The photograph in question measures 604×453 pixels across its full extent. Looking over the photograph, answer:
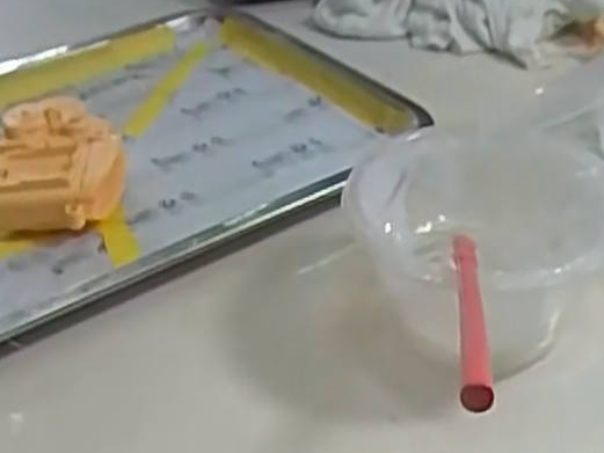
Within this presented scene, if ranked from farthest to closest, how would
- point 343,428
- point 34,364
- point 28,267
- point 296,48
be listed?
point 296,48 > point 28,267 > point 34,364 > point 343,428

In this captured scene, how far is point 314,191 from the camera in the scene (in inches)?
17.50

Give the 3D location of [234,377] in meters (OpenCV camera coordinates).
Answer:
(-0.029, 0.066, 0.389)

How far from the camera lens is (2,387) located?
386mm

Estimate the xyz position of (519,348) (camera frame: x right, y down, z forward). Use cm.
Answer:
(9.1, 5.1, 37.2)

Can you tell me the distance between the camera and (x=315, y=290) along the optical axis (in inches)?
17.30

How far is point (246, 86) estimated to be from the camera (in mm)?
586

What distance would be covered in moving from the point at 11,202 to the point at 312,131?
17.4cm

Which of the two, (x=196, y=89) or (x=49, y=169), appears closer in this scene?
(x=49, y=169)

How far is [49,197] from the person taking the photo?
0.445m

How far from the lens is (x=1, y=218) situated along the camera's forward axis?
0.447 metres

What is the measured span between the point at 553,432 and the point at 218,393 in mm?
142

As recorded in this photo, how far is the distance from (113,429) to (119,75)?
304mm

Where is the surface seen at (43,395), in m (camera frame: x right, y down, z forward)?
(-0.112, 0.073, 0.386)

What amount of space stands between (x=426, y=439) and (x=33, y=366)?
174 mm

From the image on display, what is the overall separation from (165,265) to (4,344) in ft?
0.266

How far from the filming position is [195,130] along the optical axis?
21.16 inches

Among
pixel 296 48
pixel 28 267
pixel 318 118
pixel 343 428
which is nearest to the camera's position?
pixel 343 428

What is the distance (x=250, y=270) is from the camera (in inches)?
17.53

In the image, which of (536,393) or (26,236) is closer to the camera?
(536,393)

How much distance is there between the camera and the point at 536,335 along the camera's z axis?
14.65 inches

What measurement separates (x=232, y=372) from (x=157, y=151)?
178mm

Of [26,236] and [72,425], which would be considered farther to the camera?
[26,236]
